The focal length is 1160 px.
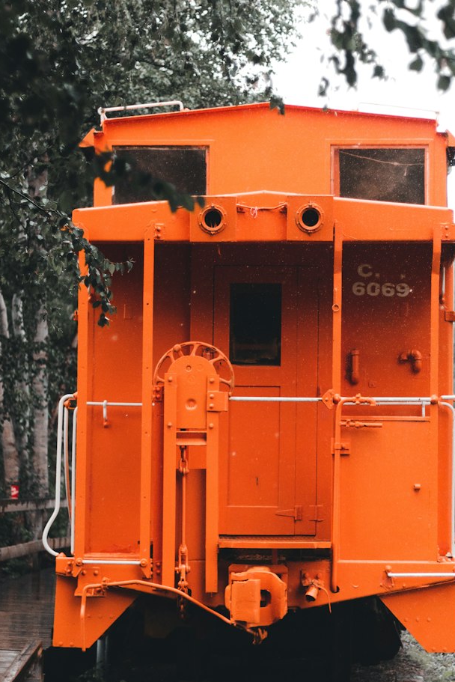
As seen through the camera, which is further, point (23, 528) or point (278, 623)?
point (23, 528)

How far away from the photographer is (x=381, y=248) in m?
7.76

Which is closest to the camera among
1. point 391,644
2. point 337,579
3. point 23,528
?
point 337,579

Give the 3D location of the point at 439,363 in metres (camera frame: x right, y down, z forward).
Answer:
(1.45, 0.15, 7.90)

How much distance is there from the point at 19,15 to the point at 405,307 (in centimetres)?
380

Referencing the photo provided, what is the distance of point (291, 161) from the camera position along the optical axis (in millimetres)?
7956

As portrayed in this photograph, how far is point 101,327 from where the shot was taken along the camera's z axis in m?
7.80

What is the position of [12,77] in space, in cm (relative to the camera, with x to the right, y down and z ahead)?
(-69, -85, 379)

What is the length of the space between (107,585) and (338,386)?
194 centimetres

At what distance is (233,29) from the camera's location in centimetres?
628

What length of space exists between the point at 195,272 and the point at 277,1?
31.3 feet

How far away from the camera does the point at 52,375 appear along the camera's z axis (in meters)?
17.3

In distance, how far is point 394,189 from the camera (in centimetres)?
790

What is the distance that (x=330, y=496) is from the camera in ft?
25.0

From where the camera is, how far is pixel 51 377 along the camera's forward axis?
679 inches

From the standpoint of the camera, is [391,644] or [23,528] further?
[23,528]

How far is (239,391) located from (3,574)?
7.39 m

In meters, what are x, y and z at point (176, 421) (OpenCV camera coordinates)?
(-0.32, 0.50, 7.15)

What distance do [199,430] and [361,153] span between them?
7.45 ft

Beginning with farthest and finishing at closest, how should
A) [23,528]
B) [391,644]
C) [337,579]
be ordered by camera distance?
[23,528] → [391,644] → [337,579]

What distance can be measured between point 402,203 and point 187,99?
9.82 meters

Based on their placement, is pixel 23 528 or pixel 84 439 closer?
pixel 84 439

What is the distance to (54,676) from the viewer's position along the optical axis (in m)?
8.55
